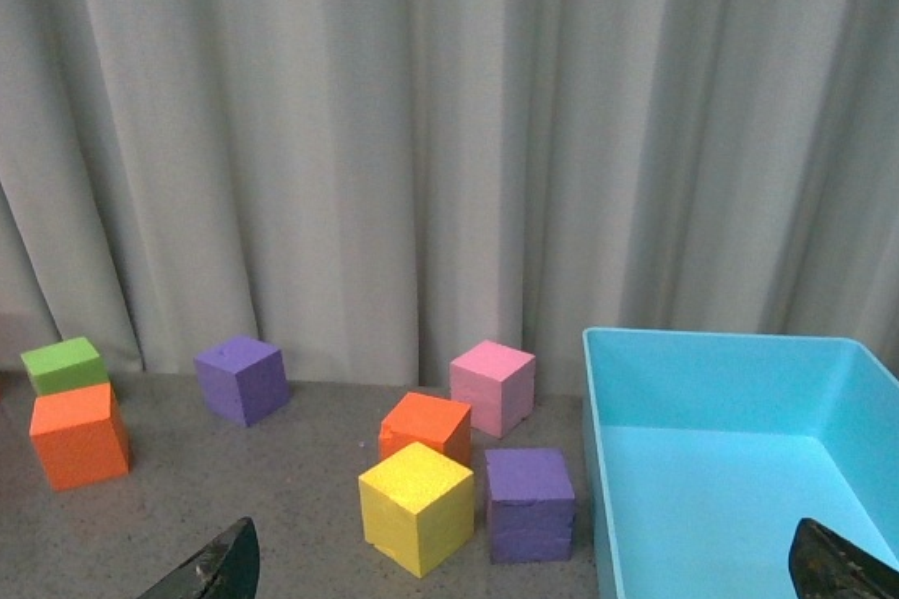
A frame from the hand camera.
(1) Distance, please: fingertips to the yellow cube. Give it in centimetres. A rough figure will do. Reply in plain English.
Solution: 35 centimeters from the fingertips.
